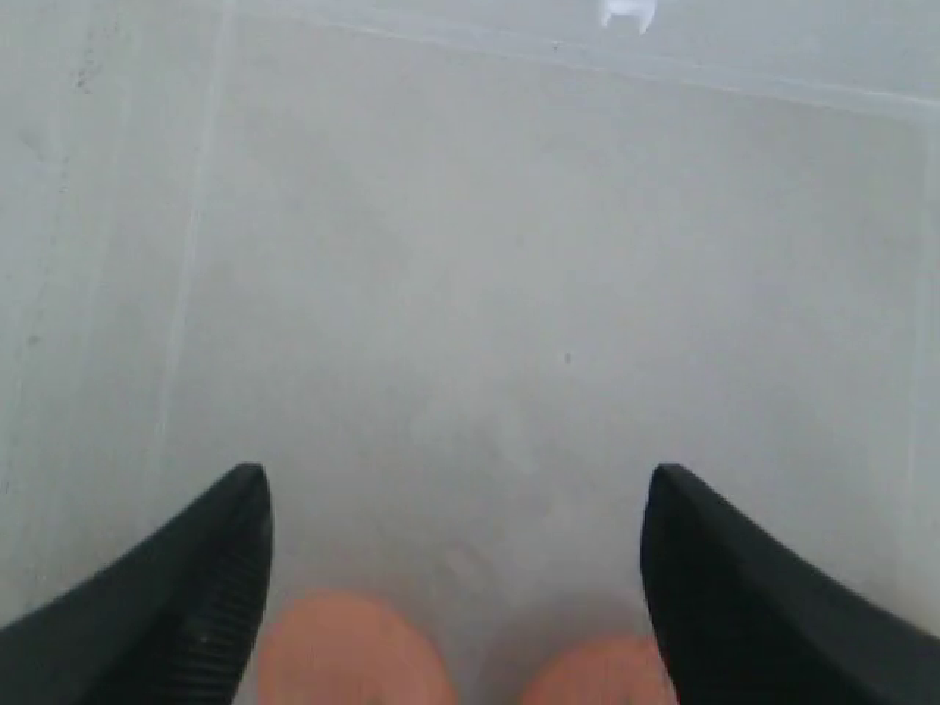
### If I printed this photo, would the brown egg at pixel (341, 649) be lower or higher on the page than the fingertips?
lower

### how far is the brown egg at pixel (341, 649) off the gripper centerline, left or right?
left: 2.8 centimetres

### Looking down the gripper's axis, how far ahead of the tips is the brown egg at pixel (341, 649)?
~3.0 centimetres

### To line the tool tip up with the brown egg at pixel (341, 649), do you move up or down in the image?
down

